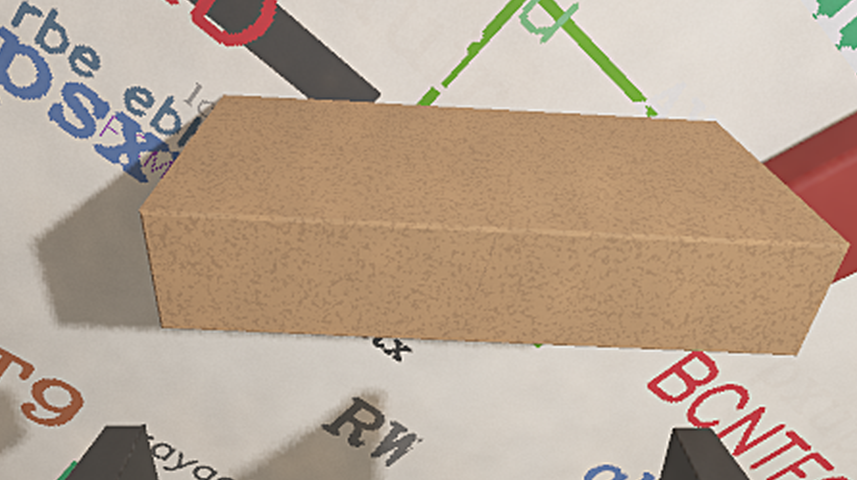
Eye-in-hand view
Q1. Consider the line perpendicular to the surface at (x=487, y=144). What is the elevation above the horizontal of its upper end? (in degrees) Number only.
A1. 0

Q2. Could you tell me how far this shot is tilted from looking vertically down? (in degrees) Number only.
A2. 29

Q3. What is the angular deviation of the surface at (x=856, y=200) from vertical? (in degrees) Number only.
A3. 90

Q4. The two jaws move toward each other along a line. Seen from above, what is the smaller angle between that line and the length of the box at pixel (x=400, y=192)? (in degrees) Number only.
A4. 3

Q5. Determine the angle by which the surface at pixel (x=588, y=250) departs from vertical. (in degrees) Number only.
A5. 90

